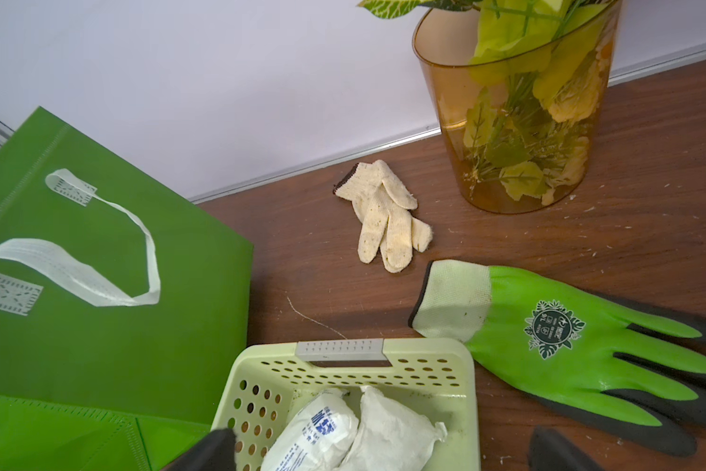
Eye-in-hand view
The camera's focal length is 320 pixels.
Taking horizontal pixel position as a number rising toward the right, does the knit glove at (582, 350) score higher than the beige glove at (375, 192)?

yes

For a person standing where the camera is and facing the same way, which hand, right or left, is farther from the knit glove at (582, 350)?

left

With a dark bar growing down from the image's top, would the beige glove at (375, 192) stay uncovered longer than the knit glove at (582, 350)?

no

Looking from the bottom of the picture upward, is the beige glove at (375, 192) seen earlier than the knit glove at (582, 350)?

no

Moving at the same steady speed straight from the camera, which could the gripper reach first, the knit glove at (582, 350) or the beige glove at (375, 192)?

the knit glove

